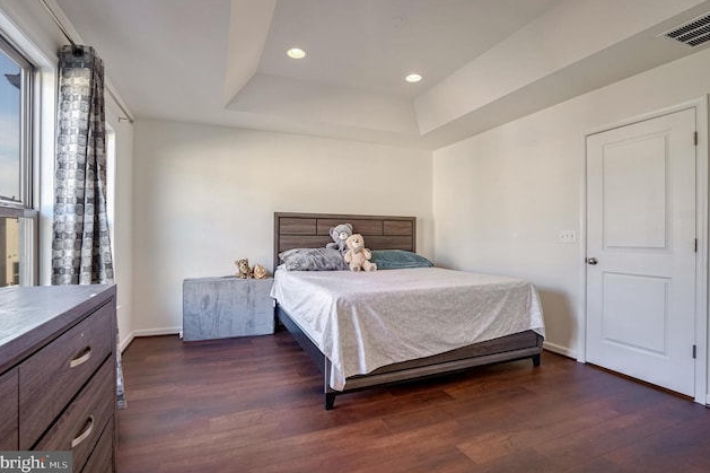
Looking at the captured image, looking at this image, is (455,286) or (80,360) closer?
(80,360)

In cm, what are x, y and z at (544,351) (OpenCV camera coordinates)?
(188, 114, 341)

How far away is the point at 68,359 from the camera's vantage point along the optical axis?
962 mm

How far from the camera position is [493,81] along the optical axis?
3.12 metres

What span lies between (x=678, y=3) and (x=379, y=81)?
2338mm

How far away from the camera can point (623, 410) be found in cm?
223

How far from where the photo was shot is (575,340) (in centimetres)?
318

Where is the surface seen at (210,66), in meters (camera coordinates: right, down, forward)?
(-1.10, -1.29, 2.61)

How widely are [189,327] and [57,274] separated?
1.87m

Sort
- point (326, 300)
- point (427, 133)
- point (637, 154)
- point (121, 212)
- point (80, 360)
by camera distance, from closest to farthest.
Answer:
1. point (80, 360)
2. point (326, 300)
3. point (637, 154)
4. point (121, 212)
5. point (427, 133)

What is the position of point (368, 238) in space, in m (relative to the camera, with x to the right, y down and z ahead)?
(0.18, 0.03, 4.63)

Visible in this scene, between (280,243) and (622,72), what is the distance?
363cm

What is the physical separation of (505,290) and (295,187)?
8.97 ft

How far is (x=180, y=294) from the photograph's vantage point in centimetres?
391

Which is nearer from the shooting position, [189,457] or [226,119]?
[189,457]

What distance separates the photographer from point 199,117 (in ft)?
12.4

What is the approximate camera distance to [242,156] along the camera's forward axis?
415cm

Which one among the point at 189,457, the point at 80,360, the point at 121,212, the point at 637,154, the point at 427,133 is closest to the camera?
the point at 80,360

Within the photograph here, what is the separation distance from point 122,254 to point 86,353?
8.68 feet

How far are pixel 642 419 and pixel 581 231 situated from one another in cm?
156

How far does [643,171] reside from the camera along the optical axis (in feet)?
8.78

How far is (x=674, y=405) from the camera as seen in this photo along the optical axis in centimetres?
229

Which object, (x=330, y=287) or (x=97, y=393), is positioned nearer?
(x=97, y=393)
